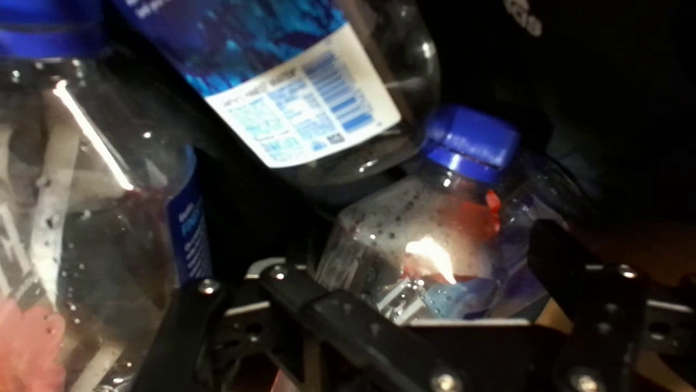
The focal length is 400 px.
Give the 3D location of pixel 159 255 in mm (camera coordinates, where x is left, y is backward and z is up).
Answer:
(58, -121, -18)

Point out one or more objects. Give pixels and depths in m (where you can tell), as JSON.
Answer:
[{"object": "clear bottle", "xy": [408, 218]}, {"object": "blue-capped bottle", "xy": [71, 179], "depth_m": 0.104}]

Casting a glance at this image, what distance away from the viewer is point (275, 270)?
0.375 ft

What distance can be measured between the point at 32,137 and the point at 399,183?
11.6 cm

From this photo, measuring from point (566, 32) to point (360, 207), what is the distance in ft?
0.297

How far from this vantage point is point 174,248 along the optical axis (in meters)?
0.124

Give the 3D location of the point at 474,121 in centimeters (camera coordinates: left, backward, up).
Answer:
(-4.6, -14.8, 2.8)

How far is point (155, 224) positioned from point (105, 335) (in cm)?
4.5

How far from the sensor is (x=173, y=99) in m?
0.135

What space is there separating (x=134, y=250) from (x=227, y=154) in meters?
0.049

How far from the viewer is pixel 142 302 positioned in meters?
0.126

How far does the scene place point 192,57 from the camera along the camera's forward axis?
11.1 centimetres

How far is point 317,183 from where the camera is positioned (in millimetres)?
148

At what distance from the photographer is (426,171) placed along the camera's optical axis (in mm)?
157

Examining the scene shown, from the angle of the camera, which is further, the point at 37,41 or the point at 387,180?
the point at 387,180

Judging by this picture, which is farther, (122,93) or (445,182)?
(445,182)

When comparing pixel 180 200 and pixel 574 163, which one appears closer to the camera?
pixel 180 200

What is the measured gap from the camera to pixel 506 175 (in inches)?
6.59
